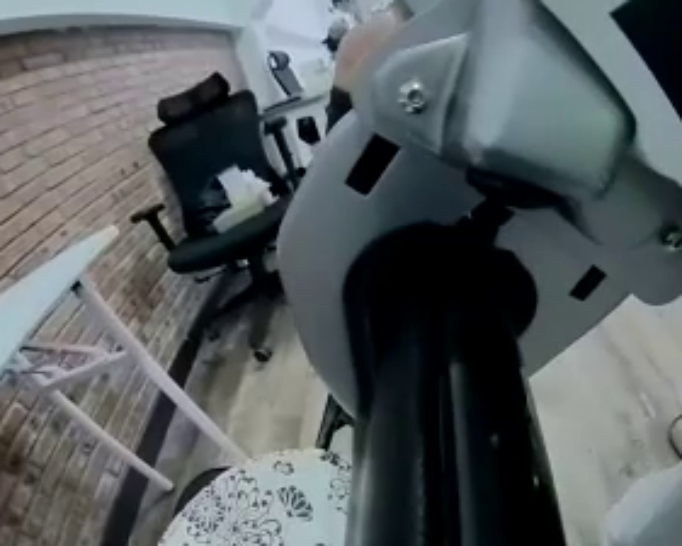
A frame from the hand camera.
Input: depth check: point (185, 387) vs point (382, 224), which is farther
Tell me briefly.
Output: I'd go with point (185, 387).
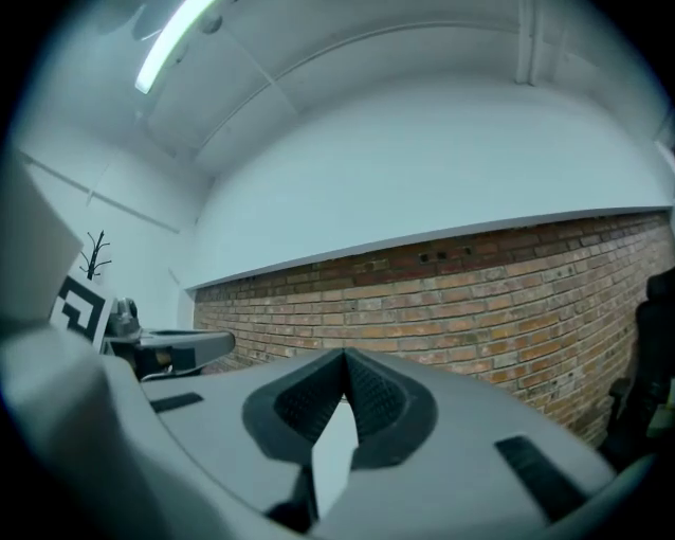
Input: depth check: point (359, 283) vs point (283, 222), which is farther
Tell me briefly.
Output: I'd go with point (283, 222).
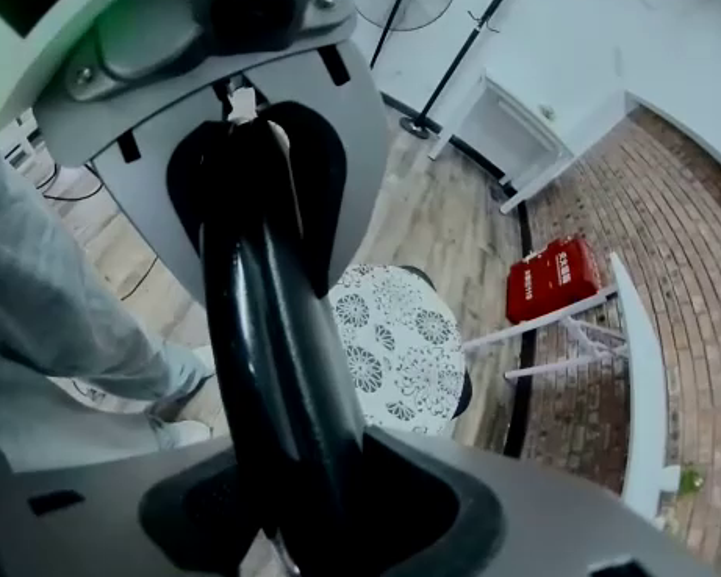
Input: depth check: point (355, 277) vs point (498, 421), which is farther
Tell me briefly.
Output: I'd go with point (498, 421).
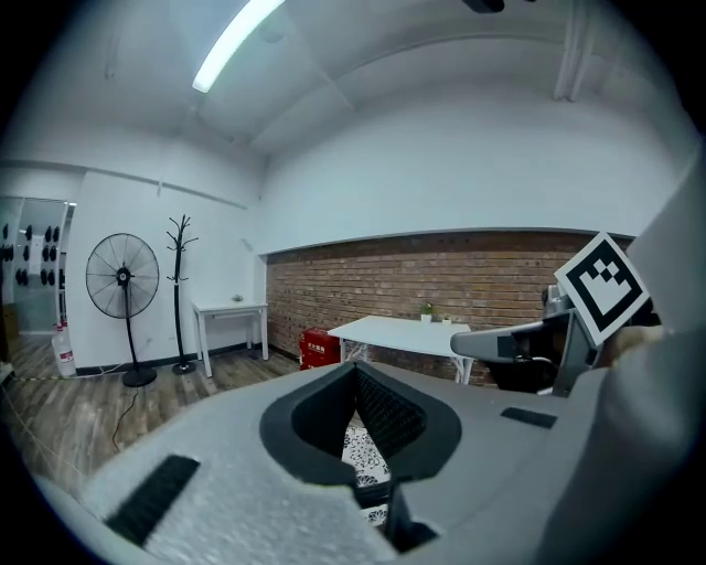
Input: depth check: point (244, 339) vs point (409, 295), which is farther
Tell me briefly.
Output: I'd go with point (244, 339).
